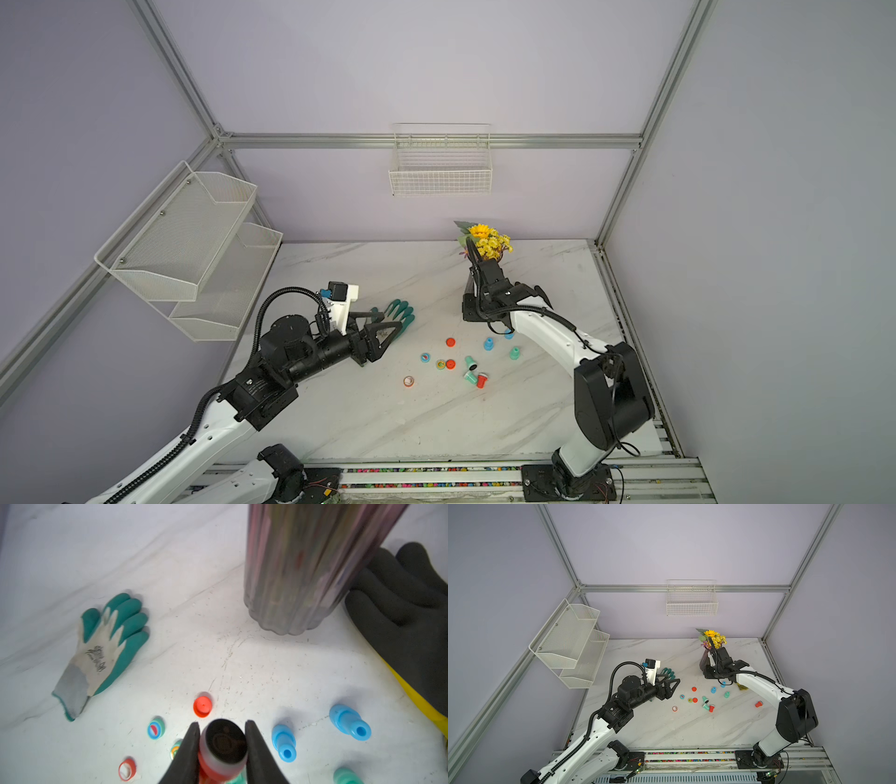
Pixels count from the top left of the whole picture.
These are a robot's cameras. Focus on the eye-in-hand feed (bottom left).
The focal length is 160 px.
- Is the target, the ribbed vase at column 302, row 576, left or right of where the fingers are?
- right
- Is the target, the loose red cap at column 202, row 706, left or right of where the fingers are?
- left
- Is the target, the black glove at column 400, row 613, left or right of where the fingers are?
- right
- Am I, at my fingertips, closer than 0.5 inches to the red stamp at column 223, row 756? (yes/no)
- no
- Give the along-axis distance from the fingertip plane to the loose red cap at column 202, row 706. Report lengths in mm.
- around 98 millimetres
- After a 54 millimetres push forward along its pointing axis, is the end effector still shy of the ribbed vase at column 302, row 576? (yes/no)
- no
